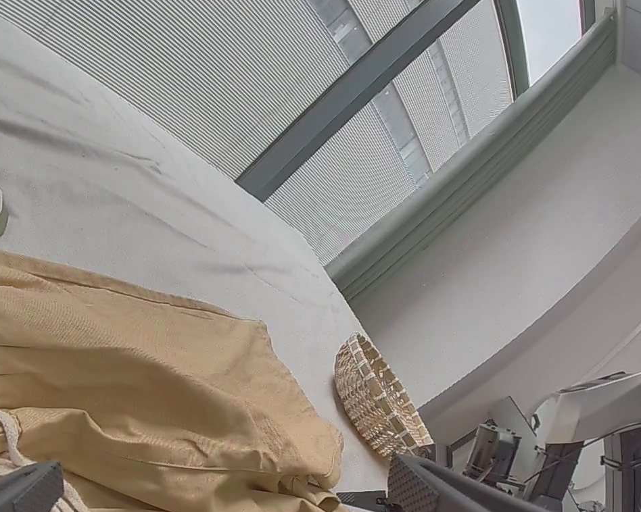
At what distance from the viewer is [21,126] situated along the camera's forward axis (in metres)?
0.329

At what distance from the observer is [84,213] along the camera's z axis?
1.133 ft

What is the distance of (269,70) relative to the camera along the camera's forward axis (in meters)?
1.254

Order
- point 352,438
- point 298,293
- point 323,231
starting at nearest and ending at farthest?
1. point 352,438
2. point 298,293
3. point 323,231

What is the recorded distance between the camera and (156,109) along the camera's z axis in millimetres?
1099

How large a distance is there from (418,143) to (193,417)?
5.980ft

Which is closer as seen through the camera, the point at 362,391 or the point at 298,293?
the point at 362,391

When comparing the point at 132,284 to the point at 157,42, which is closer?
the point at 132,284

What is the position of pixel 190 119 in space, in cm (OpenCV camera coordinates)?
(-45.9, -52.2, 120.2)

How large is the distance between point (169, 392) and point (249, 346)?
268 millimetres

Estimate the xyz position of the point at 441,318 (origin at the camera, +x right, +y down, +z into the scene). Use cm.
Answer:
(69.3, 33.9, 198.9)

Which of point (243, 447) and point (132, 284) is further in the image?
point (132, 284)

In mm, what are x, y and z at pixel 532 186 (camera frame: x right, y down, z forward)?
(1261, -411, 2005)

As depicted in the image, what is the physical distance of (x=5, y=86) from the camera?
0.359 meters

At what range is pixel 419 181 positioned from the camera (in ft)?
6.540

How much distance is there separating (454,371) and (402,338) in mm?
337

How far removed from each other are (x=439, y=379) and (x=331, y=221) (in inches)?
41.24

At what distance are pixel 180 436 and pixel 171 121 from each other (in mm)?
1229

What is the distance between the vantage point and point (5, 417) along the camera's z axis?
109 millimetres

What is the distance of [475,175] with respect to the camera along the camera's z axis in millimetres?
1962

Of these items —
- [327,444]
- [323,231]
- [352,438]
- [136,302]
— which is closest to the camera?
[136,302]

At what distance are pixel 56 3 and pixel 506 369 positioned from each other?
2918mm

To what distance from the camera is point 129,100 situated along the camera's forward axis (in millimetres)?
1018
